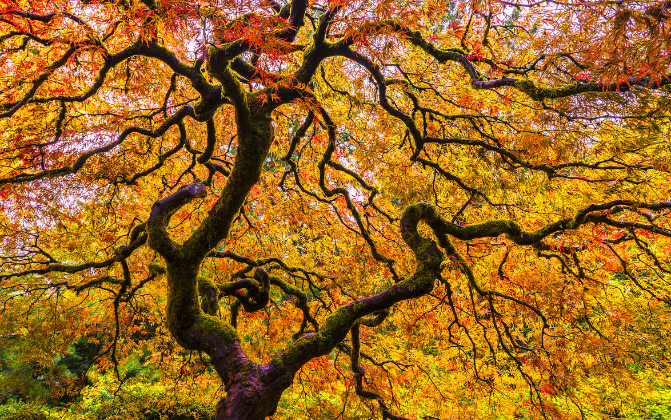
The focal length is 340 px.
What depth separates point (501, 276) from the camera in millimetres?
3035

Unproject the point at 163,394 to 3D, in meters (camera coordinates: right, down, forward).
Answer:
(-2.65, 2.82, 4.72)

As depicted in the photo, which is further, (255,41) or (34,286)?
(34,286)

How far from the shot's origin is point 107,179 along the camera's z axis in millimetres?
3131

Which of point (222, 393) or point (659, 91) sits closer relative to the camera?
point (659, 91)

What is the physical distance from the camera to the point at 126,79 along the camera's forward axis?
3.11m

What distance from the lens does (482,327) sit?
11.5 ft

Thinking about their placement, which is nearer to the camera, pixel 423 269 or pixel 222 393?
pixel 423 269

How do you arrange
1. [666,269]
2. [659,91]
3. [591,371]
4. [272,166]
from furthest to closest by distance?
[272,166] → [591,371] → [666,269] → [659,91]

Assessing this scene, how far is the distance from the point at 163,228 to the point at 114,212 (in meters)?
1.51

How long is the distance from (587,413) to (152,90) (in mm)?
5385

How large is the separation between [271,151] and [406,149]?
7.47 ft

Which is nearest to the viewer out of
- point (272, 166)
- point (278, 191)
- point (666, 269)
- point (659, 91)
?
point (659, 91)

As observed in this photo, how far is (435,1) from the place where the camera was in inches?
85.5

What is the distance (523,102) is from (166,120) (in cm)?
306

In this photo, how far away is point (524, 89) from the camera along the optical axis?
227 cm

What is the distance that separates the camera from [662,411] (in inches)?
349

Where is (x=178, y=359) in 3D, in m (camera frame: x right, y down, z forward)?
(-2.11, 2.00, 4.18)

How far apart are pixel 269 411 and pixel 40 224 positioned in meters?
3.18

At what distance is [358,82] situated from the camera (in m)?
3.54

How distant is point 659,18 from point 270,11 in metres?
2.01

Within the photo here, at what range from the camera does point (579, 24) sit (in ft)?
6.58

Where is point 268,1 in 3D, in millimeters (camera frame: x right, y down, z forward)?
(-503, -1473, 2473)
